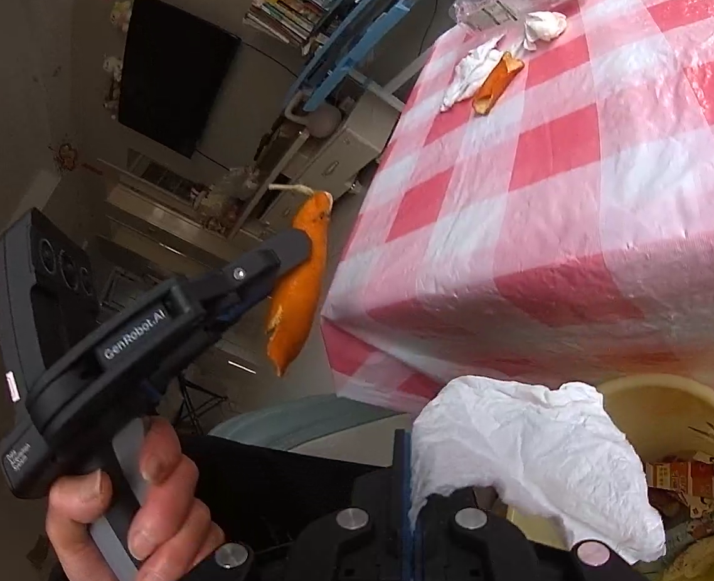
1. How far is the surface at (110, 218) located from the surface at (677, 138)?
The direct distance between the surface at (110, 218) and the surface at (677, 138) works out to 503.1 centimeters.
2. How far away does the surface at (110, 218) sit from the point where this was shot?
The range from the camera to the surface at (110, 218) is 394.2 centimeters.
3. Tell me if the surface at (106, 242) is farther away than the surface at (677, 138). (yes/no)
yes
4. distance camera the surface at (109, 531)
The distance between the lens and the surface at (109, 531) is 11.6 centimeters.
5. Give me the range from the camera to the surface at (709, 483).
The camera sees the surface at (709, 483) at a depth of 24.0 centimeters.
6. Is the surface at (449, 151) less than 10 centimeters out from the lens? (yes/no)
no
